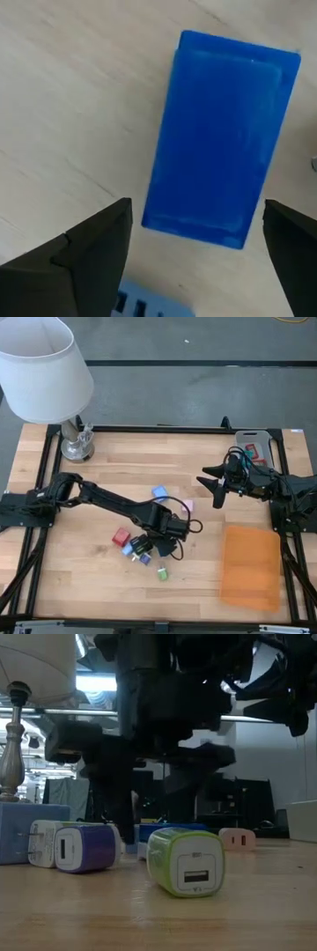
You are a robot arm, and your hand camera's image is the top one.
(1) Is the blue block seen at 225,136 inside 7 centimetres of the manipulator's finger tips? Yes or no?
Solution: yes
